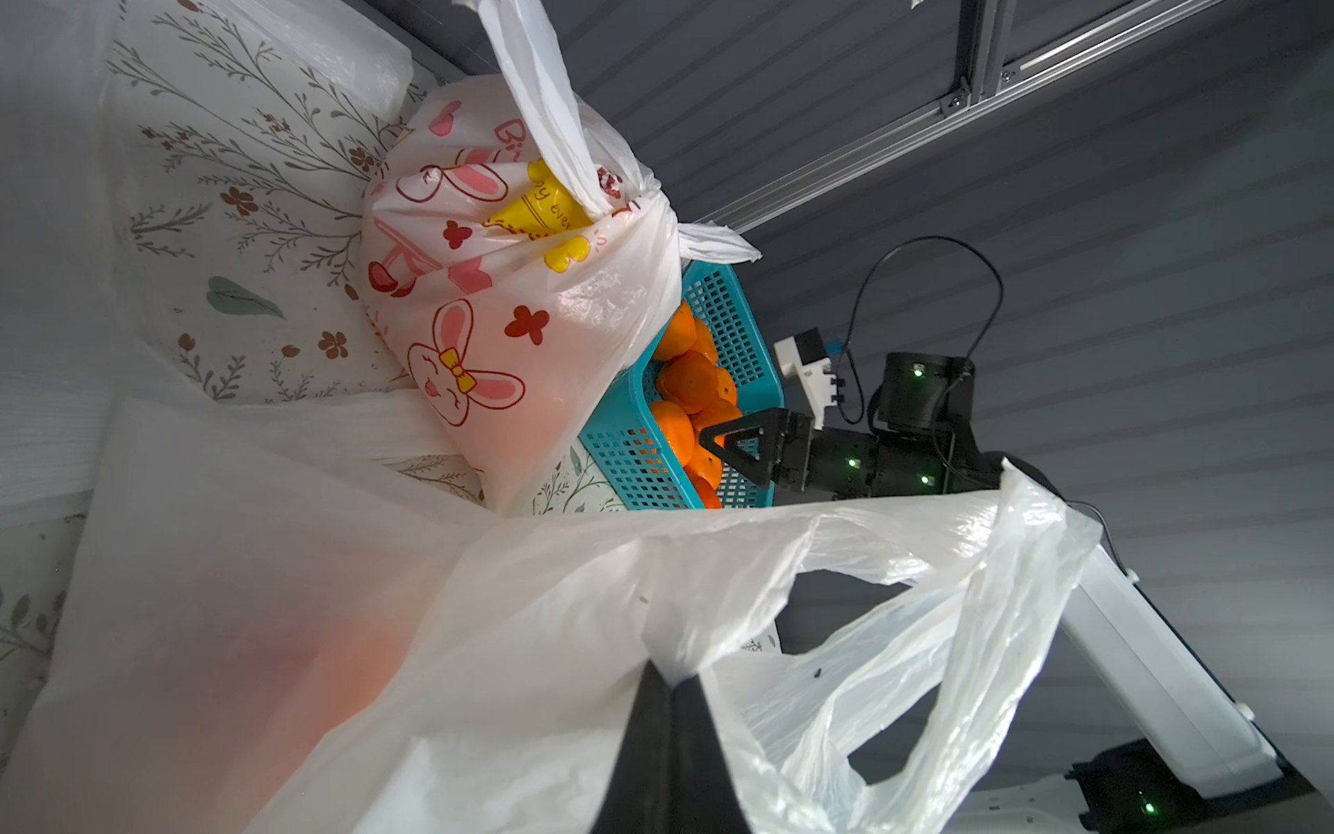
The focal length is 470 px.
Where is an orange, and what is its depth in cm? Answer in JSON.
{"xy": [674, 415], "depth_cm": 49.4}
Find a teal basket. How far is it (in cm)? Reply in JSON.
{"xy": [622, 438], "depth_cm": 40.0}
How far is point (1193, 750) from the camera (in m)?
0.317
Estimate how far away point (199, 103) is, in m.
0.245
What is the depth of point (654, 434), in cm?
37.2
